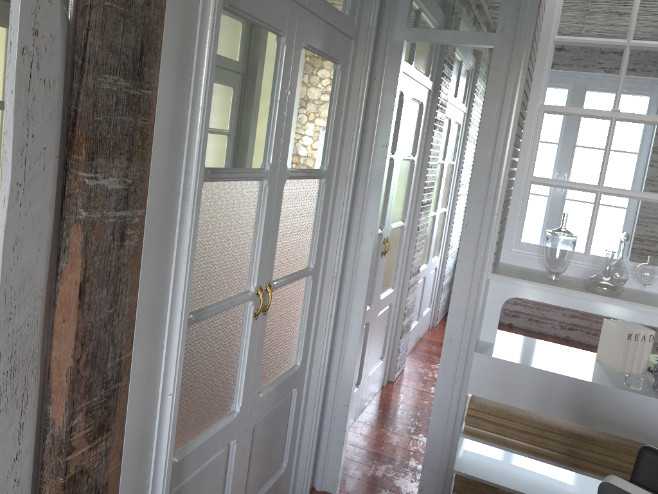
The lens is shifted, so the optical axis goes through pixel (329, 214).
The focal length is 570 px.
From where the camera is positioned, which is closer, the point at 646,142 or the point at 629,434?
the point at 629,434

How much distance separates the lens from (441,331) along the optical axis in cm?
550

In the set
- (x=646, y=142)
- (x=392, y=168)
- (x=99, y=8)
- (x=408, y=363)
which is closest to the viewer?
(x=99, y=8)

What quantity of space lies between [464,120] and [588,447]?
3489 mm

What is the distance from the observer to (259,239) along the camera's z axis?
1904 mm

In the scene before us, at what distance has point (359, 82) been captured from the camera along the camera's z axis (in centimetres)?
239

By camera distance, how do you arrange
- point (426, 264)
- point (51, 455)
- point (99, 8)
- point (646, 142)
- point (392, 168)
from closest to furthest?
point (99, 8)
point (51, 455)
point (646, 142)
point (392, 168)
point (426, 264)

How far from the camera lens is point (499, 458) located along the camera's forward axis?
2.67m

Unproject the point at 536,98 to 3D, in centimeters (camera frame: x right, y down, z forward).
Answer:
(94, -53, 258)

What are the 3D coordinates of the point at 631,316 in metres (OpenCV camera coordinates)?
(1.26, 0.42, 2.38)

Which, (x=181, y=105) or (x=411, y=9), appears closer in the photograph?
(x=181, y=105)

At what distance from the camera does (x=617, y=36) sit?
2473 millimetres

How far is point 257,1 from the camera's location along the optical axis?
162 cm

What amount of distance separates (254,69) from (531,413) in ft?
6.08

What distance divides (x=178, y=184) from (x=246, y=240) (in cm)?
52

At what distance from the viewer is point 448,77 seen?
4.03m

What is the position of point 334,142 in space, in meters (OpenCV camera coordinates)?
(0.02, -0.30, 2.36)

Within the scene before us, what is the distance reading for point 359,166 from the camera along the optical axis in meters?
2.57

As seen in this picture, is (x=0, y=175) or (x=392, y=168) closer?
(x=392, y=168)

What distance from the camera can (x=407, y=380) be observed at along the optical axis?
4.21 metres

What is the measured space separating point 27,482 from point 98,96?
0.78 meters

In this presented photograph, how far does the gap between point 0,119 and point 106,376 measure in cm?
305

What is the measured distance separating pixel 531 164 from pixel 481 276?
1.99 feet
